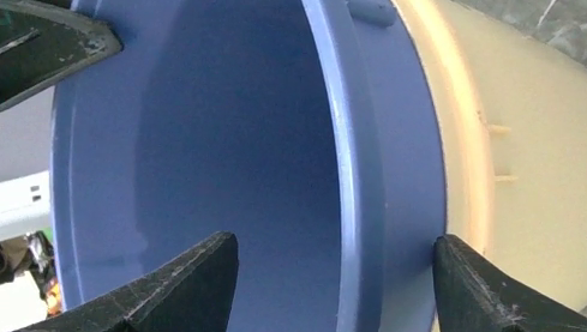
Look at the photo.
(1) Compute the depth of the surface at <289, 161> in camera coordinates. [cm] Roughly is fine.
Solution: 31cm.
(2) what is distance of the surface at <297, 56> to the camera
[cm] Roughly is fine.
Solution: 30cm.
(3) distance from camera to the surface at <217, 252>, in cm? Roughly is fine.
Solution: 13cm.
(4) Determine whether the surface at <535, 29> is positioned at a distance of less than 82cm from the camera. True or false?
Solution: True.
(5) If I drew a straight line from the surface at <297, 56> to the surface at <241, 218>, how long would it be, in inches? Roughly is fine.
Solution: 4in.
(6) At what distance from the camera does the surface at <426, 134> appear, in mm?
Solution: 140mm.
